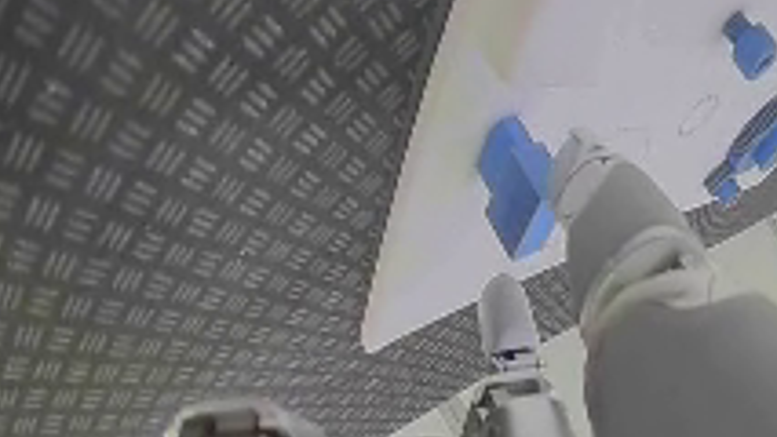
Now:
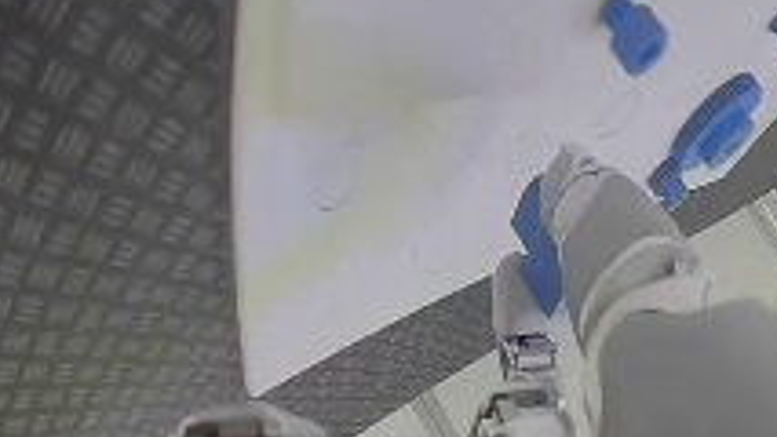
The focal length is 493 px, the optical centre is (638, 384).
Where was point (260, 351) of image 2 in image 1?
[382, 306]
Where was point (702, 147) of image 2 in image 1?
[755, 151]
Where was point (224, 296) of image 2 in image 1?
[371, 244]
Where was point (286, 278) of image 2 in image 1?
[426, 234]
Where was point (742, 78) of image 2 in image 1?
out of view
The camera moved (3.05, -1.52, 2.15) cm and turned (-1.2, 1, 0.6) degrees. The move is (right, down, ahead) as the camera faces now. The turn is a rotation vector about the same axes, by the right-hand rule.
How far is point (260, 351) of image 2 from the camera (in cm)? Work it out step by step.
In image 1: (382, 306)
Lens distortion: too large to triangulate
Depth ≈ 13.1 cm
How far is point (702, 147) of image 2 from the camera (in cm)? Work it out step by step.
In image 1: (755, 151)
Lens distortion: too large to triangulate
Depth ≈ 25.9 cm
